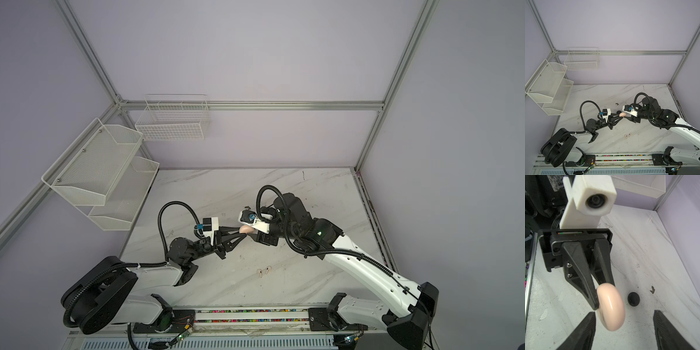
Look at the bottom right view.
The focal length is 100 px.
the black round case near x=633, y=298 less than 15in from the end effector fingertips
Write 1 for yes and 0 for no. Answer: 1
